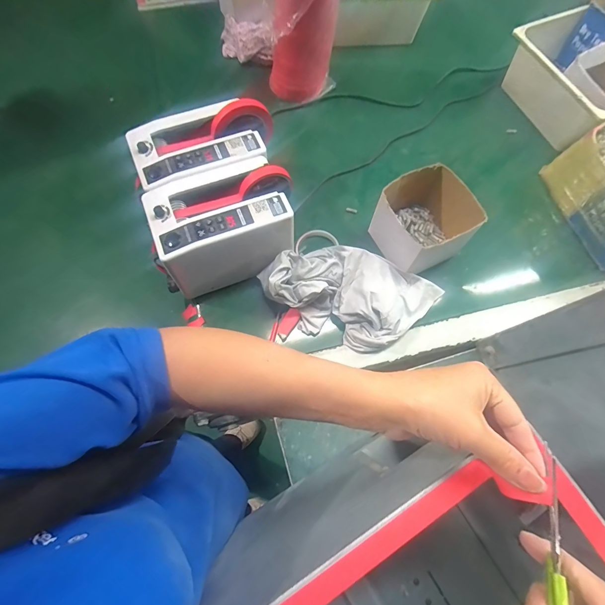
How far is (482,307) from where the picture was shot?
595 millimetres

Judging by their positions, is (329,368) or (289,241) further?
(289,241)

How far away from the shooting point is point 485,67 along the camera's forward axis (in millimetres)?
797

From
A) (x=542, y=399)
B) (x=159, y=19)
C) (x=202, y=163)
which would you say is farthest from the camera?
(x=159, y=19)

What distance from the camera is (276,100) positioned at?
2.539 ft

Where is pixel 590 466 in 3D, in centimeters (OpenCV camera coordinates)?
(36.1, 20.5, 41.0)

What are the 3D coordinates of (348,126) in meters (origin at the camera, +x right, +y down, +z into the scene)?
(0.110, -0.415, 0.771)

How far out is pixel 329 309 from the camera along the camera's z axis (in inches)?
23.02

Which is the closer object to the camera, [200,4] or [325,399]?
[325,399]

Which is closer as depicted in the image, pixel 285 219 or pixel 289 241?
pixel 285 219

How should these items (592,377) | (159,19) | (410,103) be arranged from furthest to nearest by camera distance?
1. (159,19)
2. (410,103)
3. (592,377)

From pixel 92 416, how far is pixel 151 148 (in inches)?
18.29

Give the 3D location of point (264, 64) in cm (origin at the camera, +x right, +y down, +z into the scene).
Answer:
(-9.5, -59.2, 81.4)

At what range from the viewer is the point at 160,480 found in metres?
0.354

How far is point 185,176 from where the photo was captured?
51.8 cm

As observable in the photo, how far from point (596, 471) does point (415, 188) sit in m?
0.484

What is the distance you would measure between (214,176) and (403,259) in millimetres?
346

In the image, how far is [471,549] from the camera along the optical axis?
0.483m

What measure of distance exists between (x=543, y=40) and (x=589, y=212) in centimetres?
42.4

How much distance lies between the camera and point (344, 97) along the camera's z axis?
786 mm

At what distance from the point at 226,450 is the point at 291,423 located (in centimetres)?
76.0

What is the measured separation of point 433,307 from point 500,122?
508mm

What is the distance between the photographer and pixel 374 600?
454 millimetres
